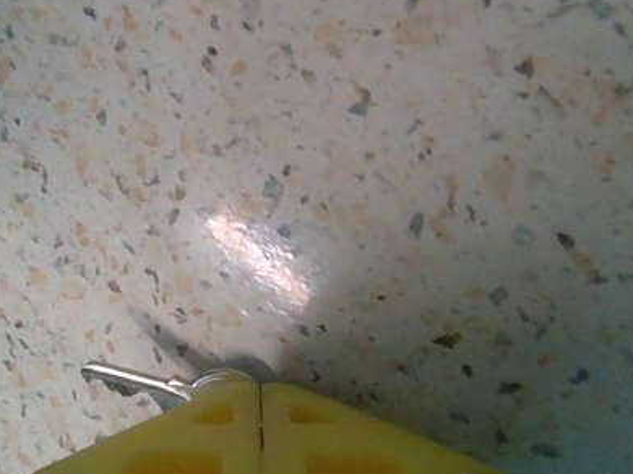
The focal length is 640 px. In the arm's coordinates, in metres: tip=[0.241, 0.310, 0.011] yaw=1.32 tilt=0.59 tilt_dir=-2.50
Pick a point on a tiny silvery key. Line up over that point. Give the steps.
Tiny silvery key: pixel (140, 383)
Where the gripper would land: (273, 407)
Offset right in the picture ≈ -0.025 m
Offset up in the picture ≈ -0.001 m
Picture right, in the arm's axes = (cos(yaw), sin(yaw)) = (cos(1.32), sin(1.32)) = (0.248, 0.969)
Picture up, in the arm's axes = (-sin(yaw), cos(yaw)) = (-0.969, 0.248)
Move = offset right · picture right + offset up · picture up = -0.025 · (0.248, 0.969) + (-0.001) · (-0.969, 0.248) = (-0.005, -0.024) m
Goal = tip + move = (0.241, 0.310) + (-0.005, -0.024) = (0.236, 0.286) m
Length of the move = √((-0.005)² + (-0.024)²) = 0.025 m
Lined up before the move (within 0.02 m)? 0.025 ≥ 0.02, so no
